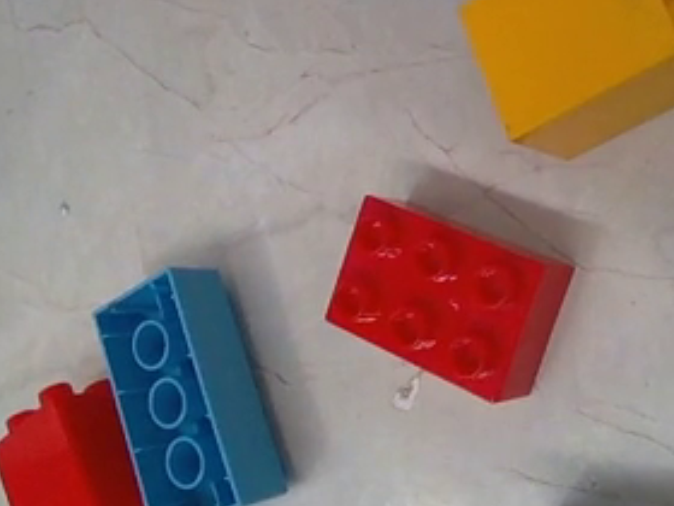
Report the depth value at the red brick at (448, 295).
Looking through the camera, the red brick at (448, 295) is about 0.207 m away.
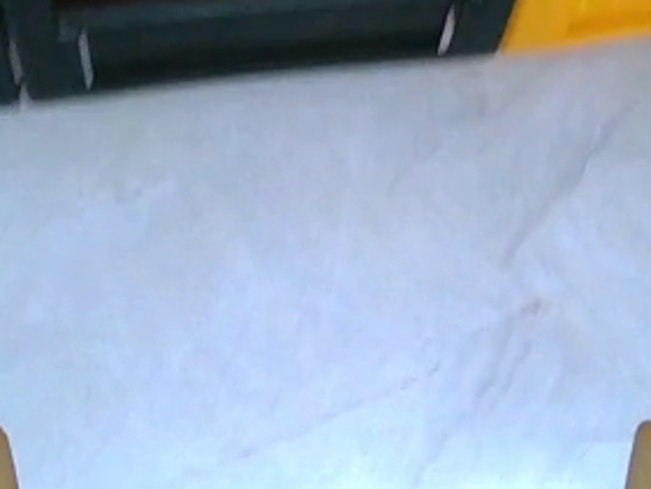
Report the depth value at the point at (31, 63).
Looking through the camera, the point at (31, 63) is about 0.198 m away.
